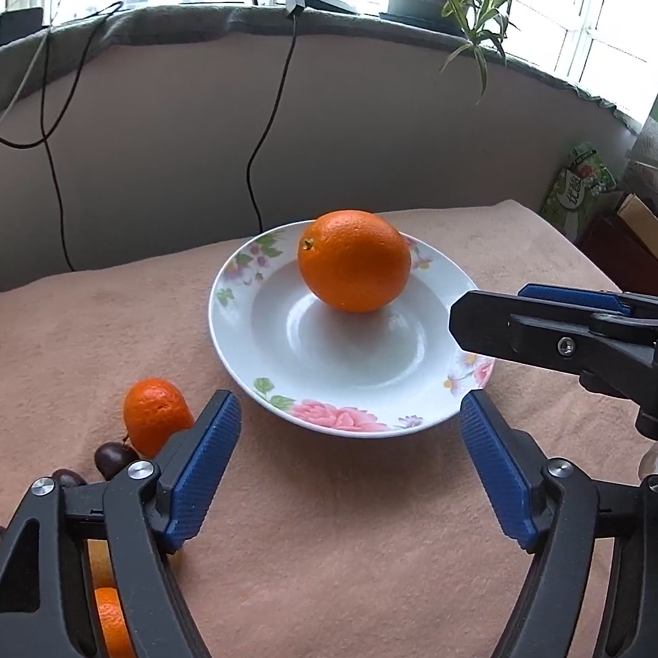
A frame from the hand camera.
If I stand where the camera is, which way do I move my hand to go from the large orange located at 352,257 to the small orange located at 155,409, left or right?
left
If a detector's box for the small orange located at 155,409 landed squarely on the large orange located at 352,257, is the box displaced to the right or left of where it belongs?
right
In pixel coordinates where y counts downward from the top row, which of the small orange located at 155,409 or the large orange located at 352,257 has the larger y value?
the small orange
